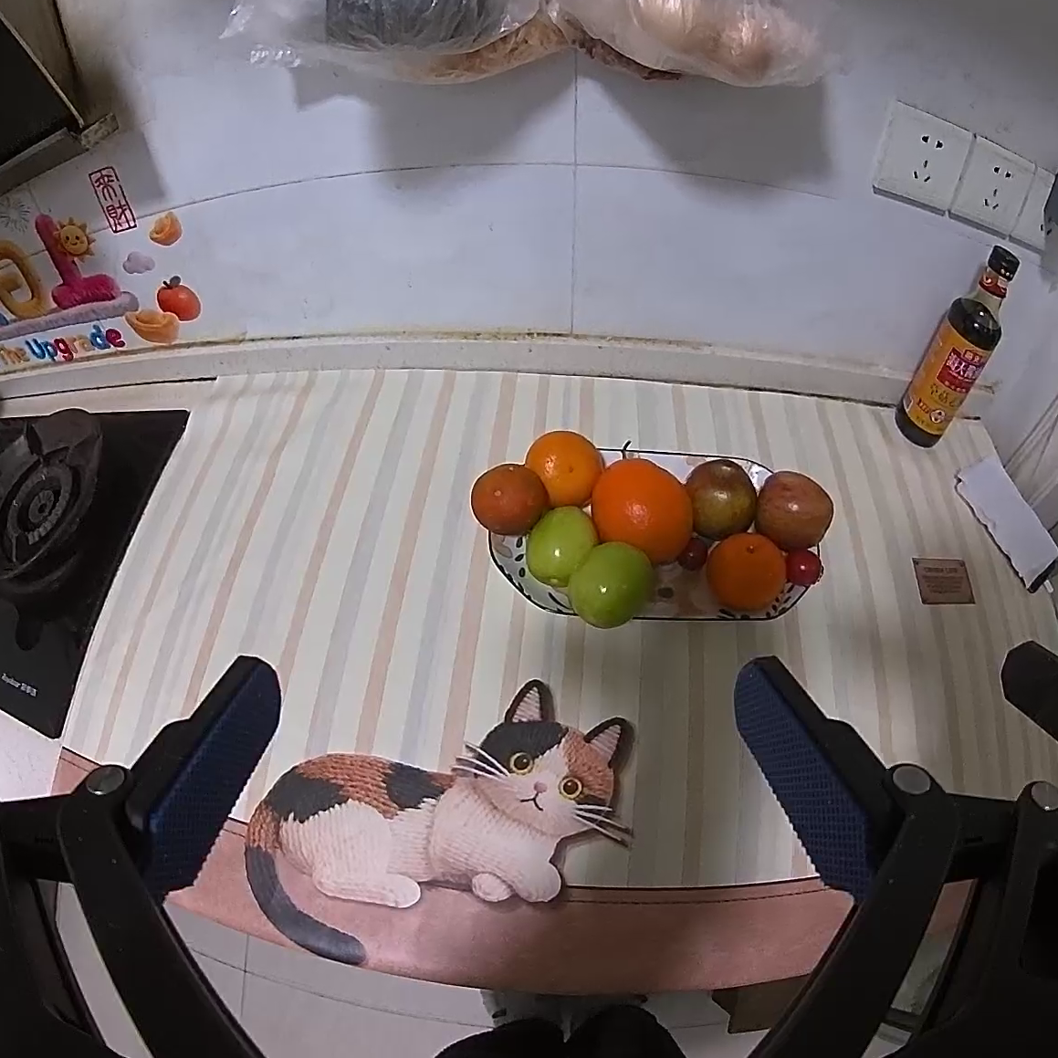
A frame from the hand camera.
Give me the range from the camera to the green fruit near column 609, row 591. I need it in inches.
13.9
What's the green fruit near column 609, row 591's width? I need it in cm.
5.1
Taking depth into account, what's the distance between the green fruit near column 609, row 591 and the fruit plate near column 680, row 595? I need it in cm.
9.1
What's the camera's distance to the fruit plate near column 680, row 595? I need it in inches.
16.2
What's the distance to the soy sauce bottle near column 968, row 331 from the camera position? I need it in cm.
37.6
